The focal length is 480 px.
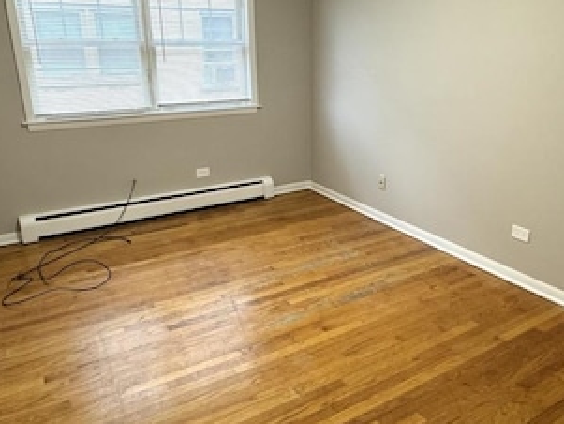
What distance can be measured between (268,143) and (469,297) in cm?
250

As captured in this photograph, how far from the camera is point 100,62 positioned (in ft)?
12.4

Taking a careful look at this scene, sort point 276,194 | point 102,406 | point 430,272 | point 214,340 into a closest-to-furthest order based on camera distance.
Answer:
1. point 102,406
2. point 214,340
3. point 430,272
4. point 276,194

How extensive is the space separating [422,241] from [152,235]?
2.11m

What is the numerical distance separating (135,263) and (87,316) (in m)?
0.67

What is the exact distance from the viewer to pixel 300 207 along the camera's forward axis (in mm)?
4450

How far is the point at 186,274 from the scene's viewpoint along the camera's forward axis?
321 cm

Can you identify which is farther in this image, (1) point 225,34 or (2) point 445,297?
(1) point 225,34

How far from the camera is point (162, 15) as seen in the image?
153 inches

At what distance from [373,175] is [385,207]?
11.6 inches

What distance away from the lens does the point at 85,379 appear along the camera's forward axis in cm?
227

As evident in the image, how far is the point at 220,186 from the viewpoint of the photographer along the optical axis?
4475 mm

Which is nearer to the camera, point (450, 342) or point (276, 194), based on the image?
point (450, 342)

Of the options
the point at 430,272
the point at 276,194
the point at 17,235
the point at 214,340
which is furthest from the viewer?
the point at 276,194

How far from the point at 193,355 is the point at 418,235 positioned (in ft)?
6.64

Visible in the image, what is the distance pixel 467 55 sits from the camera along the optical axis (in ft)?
9.71

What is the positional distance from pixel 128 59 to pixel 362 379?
10.0 feet

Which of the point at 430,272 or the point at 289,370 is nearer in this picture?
the point at 289,370

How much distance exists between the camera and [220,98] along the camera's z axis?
433 centimetres

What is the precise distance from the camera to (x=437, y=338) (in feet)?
7.96

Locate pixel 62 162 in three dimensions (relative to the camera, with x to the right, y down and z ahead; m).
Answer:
(-1.68, -0.40, 3.82)

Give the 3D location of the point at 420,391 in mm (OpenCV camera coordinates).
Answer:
(614, 774, 2082)

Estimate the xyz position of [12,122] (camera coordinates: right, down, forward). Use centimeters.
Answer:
(-194, -66, 359)
